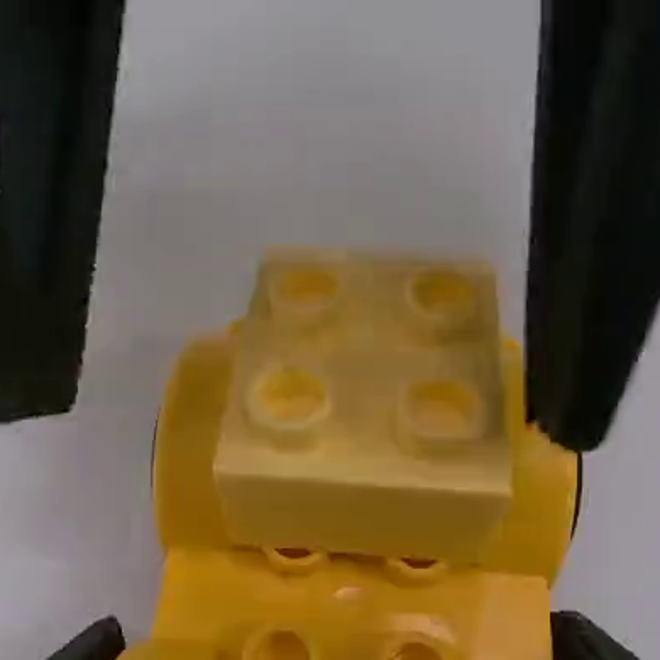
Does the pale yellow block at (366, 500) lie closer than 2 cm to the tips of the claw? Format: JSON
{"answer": false}
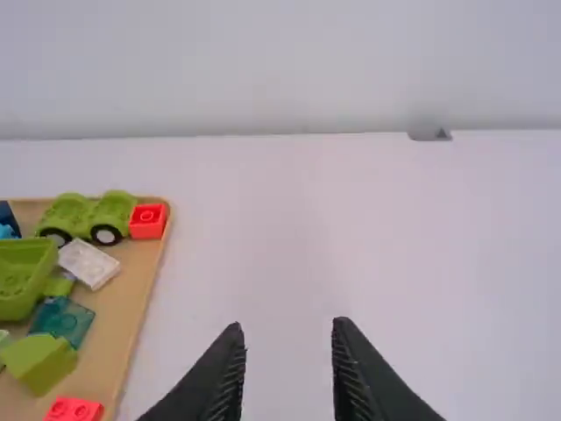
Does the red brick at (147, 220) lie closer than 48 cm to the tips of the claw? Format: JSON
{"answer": true}
